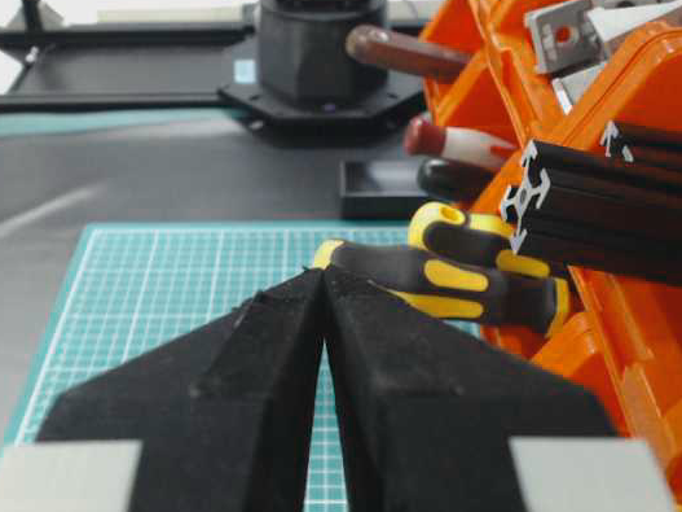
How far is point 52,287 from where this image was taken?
56.4cm

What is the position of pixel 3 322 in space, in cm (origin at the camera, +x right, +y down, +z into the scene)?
(-21.9, 4.3, 53.7)

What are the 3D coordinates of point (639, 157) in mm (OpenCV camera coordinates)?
(71, -24, 204)

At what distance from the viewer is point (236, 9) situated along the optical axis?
0.954 meters

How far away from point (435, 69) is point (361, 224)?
0.167 metres

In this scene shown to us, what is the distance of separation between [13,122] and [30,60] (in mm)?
151

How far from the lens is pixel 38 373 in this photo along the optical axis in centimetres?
49.9

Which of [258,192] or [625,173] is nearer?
[625,173]

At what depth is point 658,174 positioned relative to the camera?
0.197 m

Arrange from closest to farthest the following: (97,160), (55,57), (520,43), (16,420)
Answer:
1. (520,43)
2. (16,420)
3. (97,160)
4. (55,57)

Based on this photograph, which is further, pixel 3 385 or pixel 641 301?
pixel 3 385

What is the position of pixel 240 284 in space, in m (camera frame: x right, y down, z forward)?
(-0.067, 0.019, 0.559)

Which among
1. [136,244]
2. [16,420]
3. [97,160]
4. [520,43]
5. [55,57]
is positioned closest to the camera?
[520,43]

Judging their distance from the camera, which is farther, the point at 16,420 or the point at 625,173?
the point at 16,420

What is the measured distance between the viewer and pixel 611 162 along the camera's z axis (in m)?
0.195

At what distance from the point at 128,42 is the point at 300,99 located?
0.887ft

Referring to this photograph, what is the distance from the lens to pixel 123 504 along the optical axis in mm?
63

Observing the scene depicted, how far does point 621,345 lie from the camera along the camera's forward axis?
0.201 meters

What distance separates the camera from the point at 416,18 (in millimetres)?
907

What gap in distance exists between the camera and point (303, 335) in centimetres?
11.4

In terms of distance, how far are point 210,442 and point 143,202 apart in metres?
0.589

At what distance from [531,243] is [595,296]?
0.031 m
